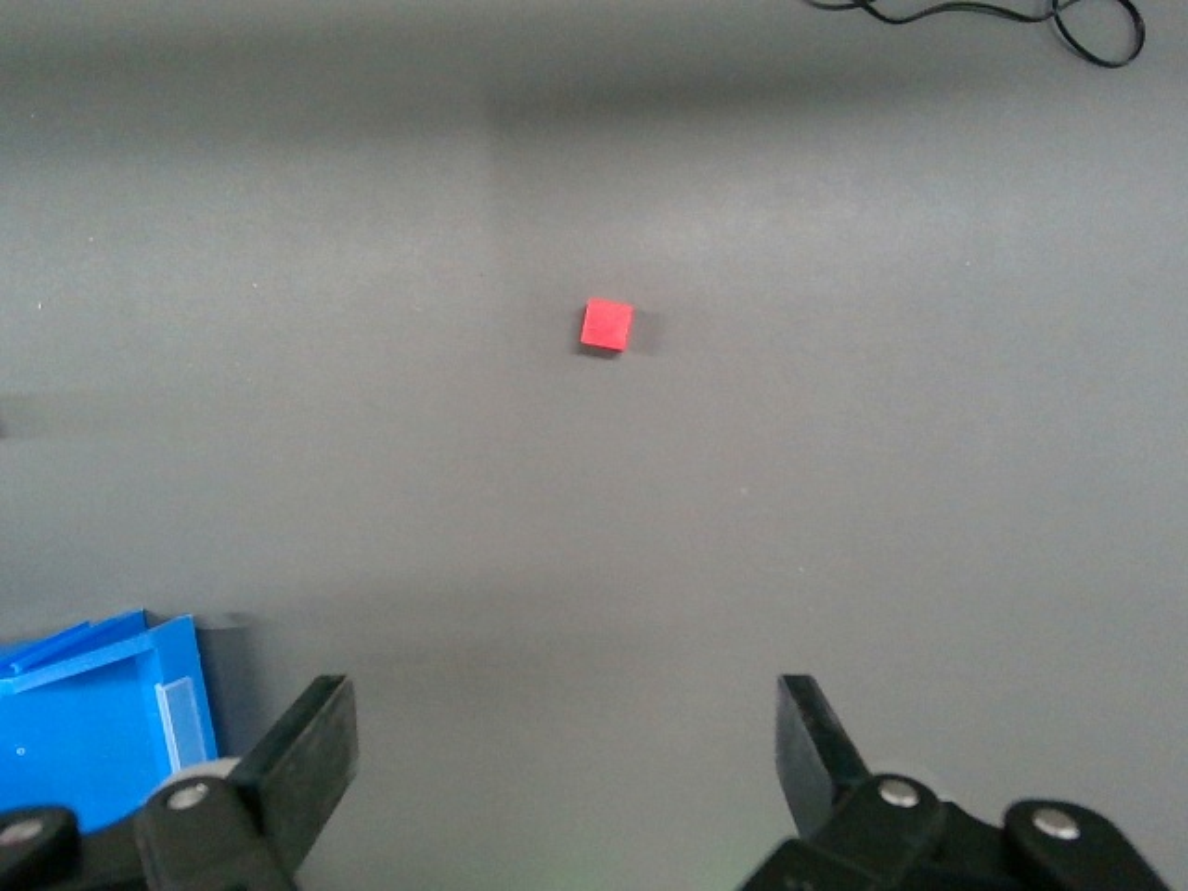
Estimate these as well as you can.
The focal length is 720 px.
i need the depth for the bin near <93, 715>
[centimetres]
67.1 centimetres
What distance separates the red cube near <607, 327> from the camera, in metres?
0.576 metres
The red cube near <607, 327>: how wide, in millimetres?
37 millimetres
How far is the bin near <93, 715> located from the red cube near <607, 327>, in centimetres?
60.4 centimetres
